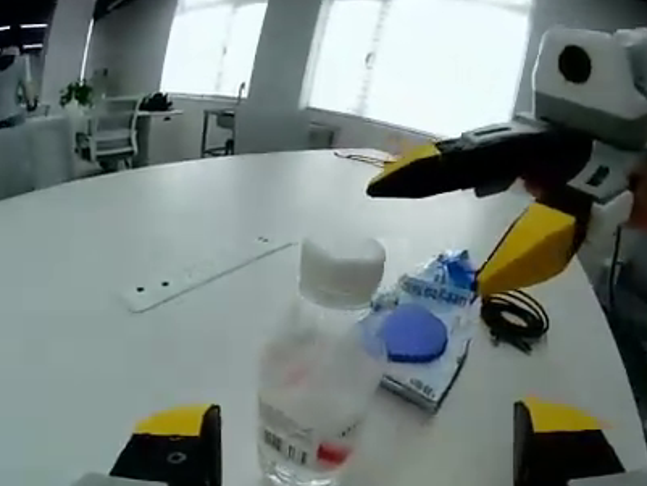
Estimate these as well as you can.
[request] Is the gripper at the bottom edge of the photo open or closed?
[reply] The gripper is open, with its two jaws apart.
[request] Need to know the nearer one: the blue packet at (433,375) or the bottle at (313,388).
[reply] The bottle
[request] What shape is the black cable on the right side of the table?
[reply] It is coiled into a round loop.
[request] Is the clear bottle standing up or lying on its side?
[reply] The bottle is standing upright.
